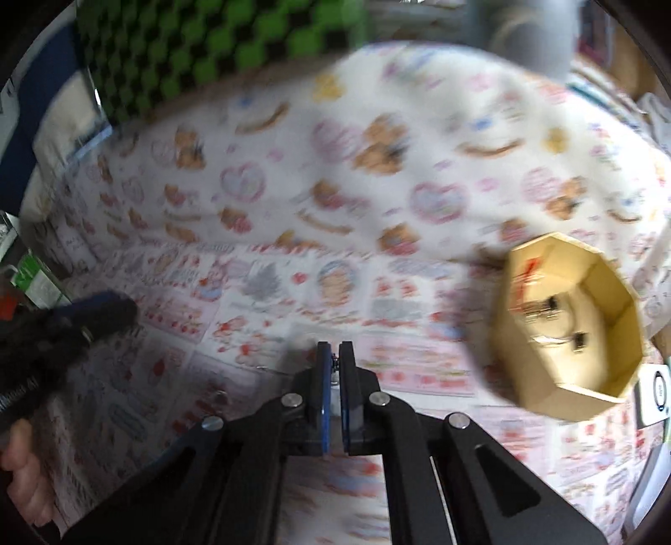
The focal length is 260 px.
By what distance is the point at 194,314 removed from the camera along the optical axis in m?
0.170

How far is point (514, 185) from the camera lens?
4.75 inches

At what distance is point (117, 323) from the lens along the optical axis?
102mm

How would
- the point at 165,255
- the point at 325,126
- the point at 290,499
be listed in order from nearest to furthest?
the point at 290,499, the point at 325,126, the point at 165,255

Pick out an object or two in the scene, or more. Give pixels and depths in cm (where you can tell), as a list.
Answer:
- yellow cardboard box (529,394): 10.0 cm
- silver chain (334,362)
- green checkered board (201,46)

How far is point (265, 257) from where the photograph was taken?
0.200 meters

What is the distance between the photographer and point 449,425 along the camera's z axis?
63 mm

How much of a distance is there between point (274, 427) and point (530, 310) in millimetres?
169

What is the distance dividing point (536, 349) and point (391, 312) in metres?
0.091

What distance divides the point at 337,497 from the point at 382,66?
21.0 centimetres

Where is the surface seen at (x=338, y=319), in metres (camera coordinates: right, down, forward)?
(0.003, 0.023, 0.160)

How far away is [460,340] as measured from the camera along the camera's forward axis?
0.141 meters

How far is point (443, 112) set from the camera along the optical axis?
10.2cm

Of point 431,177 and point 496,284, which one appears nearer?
point 431,177

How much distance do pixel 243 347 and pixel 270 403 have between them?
8.5 centimetres

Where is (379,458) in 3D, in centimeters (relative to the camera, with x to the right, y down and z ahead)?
(2.3, 8.7, 10.5)

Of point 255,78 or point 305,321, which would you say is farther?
point 305,321

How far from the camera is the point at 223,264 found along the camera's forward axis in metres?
0.200
